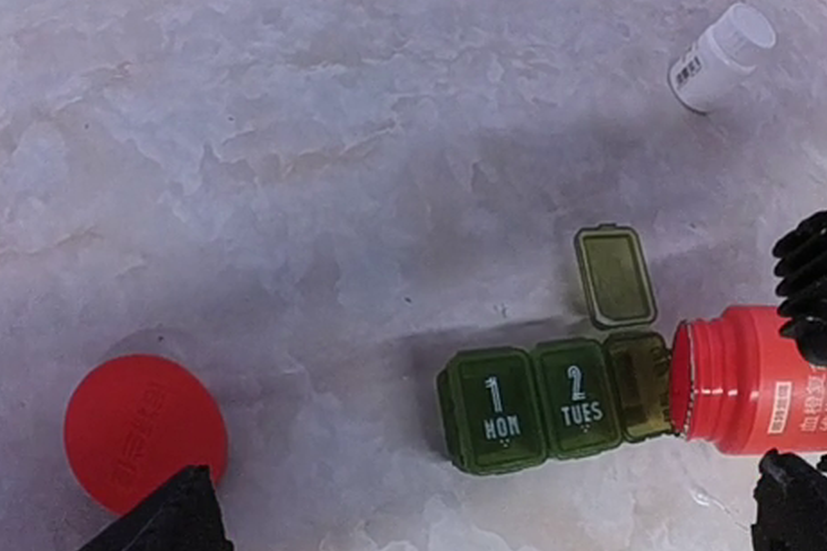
horizontal and vertical TCP correction for the white bottle at x=736, y=43 (millimeters) ... right: 125, up: 24
TCP lateral offset to the red bottle at x=748, y=395 (millimeters) ... right: 81
